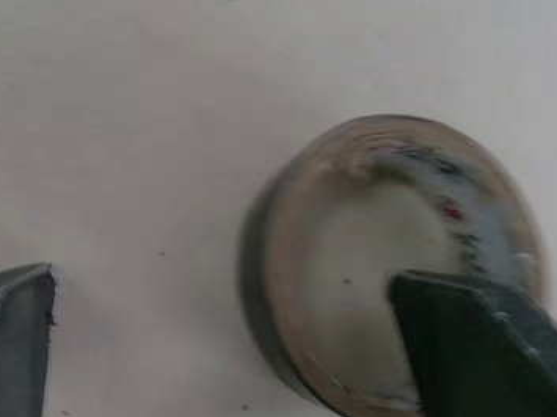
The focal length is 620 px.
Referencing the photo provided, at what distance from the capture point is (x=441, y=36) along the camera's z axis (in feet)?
0.448

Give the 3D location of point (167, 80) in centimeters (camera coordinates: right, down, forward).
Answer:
(-2.1, -2.4, 11.7)

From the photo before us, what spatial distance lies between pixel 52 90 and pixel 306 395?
71mm

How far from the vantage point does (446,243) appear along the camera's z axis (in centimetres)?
12.2

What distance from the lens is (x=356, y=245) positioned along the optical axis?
0.117 m

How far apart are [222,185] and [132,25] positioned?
0.035 metres

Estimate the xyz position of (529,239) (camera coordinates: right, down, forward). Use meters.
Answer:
(0.044, 0.006, 0.119)

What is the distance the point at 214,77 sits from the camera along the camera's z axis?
4.74 inches

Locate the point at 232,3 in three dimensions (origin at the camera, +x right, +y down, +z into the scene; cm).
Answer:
(-0.9, -4.0, 12.5)

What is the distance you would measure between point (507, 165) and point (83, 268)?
8.6 centimetres

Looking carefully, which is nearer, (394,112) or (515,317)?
(515,317)

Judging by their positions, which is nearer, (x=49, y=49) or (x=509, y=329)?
(x=509, y=329)

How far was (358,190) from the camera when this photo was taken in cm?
12.0

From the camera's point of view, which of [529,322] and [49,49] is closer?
[529,322]

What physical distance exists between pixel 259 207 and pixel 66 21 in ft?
0.163

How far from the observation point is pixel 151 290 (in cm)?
10.8

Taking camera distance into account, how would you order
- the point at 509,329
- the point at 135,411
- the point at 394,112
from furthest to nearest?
the point at 394,112
the point at 135,411
the point at 509,329

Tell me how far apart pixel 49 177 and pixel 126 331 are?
3.1cm

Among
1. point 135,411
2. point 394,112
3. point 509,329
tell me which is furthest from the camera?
point 394,112

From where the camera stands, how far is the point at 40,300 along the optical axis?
0.093 metres

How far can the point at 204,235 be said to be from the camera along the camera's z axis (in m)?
0.113

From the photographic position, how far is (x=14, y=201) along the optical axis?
0.343 ft
